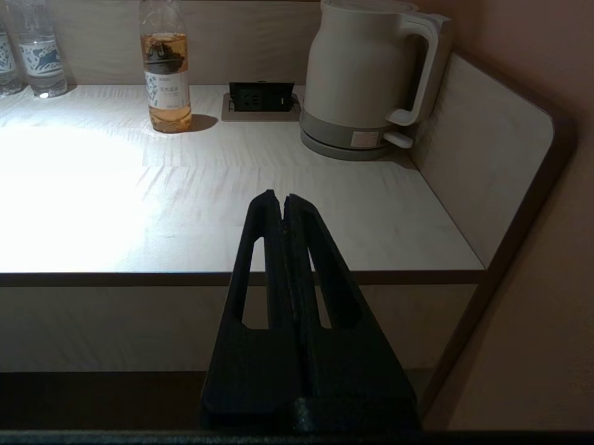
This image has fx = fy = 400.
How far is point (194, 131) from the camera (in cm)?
62.4
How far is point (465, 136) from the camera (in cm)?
42.4
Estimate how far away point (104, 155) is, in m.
0.562
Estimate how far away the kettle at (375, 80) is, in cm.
51.3
